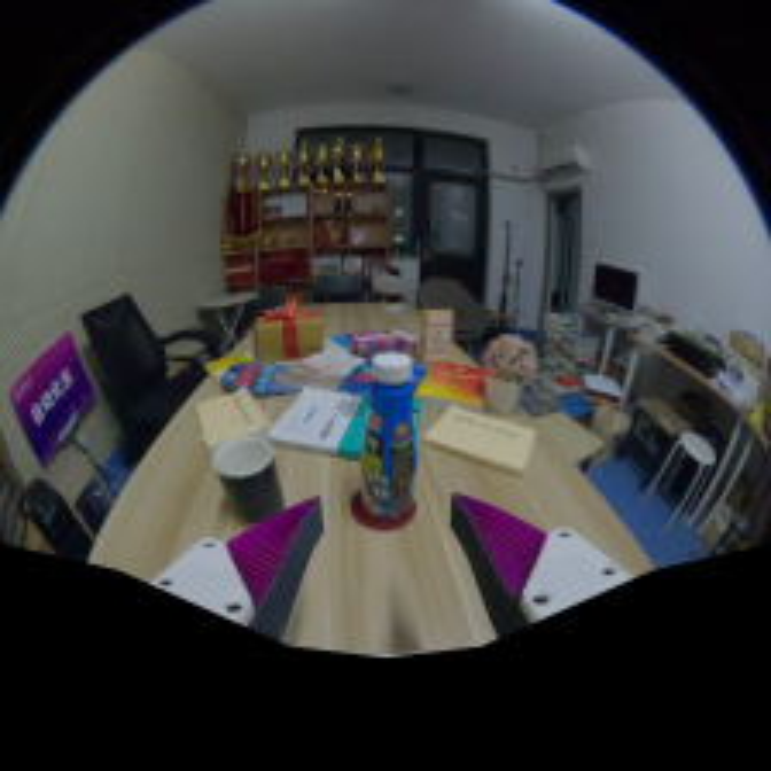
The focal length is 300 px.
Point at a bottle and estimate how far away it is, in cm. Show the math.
Position in the image: (390, 431)
Edges: (366, 435), (414, 435)
Size in the image = 414 - 366 = 48 px
Physical size ≈ 5.1 cm
Depth = focal length × physical size / size in the image = 300 × 5.1 / 48 = 31.9 cm
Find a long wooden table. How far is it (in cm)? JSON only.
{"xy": [380, 586], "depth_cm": 28.0}
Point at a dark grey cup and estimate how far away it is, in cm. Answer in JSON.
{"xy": [249, 476], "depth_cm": 31.3}
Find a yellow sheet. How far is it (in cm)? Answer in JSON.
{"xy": [483, 438], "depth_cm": 51.1}
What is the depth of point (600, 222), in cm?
217.3
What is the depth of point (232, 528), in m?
0.338
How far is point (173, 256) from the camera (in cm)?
184.7
